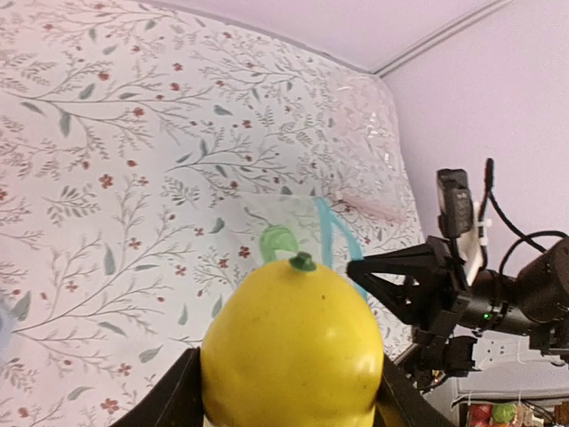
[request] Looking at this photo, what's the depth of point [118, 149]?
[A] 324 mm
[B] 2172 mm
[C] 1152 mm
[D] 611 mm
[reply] [A]
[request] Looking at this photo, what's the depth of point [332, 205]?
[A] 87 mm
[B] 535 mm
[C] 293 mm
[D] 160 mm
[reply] [B]
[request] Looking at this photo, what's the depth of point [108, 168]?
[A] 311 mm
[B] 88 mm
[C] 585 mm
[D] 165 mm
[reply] [A]
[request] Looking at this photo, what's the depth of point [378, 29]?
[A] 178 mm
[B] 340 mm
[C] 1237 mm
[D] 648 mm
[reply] [D]
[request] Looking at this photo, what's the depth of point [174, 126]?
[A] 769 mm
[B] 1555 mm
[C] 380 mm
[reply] [C]
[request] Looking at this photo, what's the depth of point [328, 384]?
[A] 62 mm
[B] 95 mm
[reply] [A]
